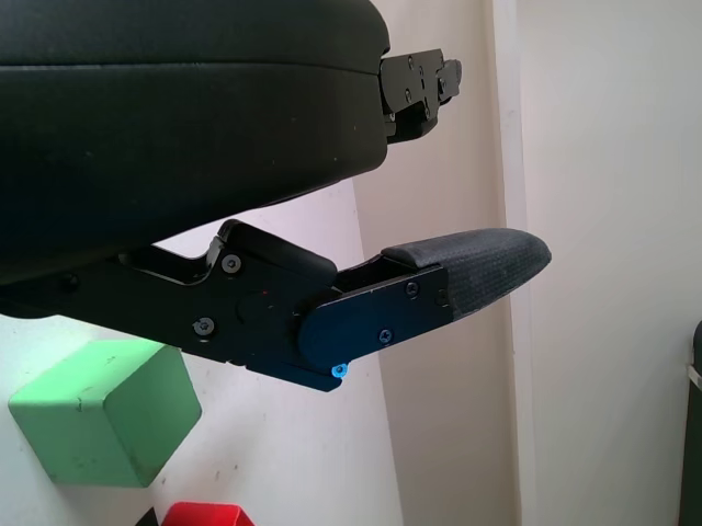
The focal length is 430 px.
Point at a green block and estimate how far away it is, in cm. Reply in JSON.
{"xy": [105, 422], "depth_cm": 15.9}
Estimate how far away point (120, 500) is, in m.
0.215
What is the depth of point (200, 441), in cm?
28.0
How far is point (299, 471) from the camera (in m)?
0.415
